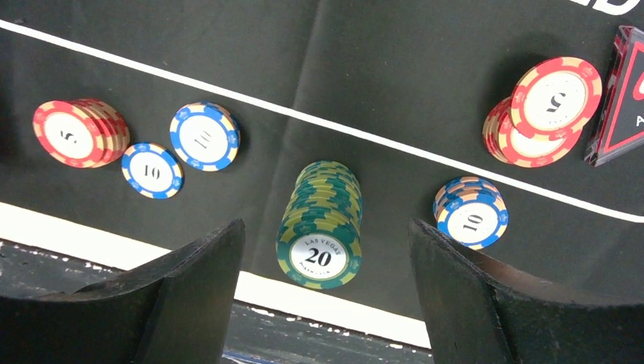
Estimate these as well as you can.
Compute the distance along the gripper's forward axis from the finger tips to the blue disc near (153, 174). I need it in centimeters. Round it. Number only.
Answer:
7
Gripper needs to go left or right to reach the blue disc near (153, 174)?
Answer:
left
